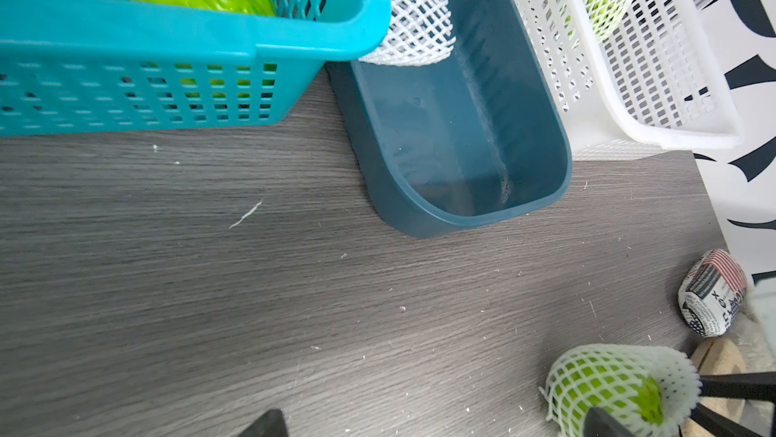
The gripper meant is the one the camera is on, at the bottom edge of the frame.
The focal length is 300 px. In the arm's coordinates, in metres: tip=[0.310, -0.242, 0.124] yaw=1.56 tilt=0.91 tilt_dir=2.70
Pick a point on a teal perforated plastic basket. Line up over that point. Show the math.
Teal perforated plastic basket: pixel (173, 35)
Spot straight below the gripper: (346, 399)
Gap right in the picture ≈ -0.086 m
Gap up in the picture ≈ 0.105 m
Picture right, in the arm's axes = (cos(yaw), sin(yaw)) = (cos(1.56), sin(1.56)) = (0.011, 1.000)
Picture up, in the arm's axes = (-sin(yaw), cos(yaw)) = (-1.000, 0.011)
Move = gap right × picture right + gap up × picture up = -0.086 × (0.011, 1.000) + 0.105 × (-1.000, 0.011) = (-0.106, -0.085) m
Goal = tip + move = (0.310, -0.242) + (-0.106, -0.085) = (0.204, -0.327) m
Distance to move = √((-0.106)² + (-0.085)²) = 0.136 m
Already lined up (within 0.02 m)? 0.136 ≥ 0.02, so no
